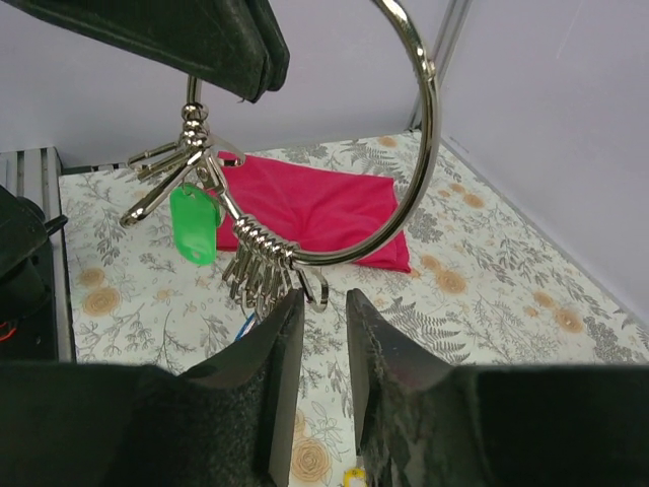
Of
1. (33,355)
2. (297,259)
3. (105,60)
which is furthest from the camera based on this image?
(105,60)

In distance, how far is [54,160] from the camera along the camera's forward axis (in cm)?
60.1

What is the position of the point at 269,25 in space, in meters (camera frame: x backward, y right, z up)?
(-0.110, -0.016, 0.062)

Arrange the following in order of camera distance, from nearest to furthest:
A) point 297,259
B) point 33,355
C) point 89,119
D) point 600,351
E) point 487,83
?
point 297,259
point 33,355
point 600,351
point 89,119
point 487,83

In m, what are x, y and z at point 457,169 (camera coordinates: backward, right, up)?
(-0.786, 0.257, 0.155)

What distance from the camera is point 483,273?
0.594 metres

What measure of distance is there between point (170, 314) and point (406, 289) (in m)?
0.302

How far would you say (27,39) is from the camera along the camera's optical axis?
0.514 meters

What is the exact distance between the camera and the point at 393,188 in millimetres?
702

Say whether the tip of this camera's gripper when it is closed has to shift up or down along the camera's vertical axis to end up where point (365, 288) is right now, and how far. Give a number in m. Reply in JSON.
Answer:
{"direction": "down", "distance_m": 0.036}

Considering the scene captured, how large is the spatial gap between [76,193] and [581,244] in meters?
0.794

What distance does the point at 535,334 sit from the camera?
20.87 inches

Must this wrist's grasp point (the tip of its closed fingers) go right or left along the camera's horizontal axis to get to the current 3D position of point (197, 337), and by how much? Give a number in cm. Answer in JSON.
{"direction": "left", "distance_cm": 14.6}

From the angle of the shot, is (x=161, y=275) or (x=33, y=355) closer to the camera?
(x=33, y=355)

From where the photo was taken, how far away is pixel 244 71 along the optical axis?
108 millimetres

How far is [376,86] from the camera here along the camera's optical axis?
816 mm

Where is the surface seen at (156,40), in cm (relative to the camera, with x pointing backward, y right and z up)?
(-11.2, -4.9, 5.9)

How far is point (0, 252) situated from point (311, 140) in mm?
607

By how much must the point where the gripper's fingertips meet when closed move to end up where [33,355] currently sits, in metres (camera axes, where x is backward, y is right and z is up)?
(-0.239, -0.291, -0.088)

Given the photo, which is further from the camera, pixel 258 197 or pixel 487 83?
pixel 487 83

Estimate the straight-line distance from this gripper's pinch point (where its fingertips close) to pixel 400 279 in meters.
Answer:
0.420

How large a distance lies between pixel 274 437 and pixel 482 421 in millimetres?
48

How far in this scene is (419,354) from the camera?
87 millimetres

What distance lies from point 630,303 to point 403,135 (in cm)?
50.6

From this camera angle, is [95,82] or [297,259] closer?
[297,259]

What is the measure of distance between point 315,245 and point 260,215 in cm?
8.8

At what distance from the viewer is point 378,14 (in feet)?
2.310
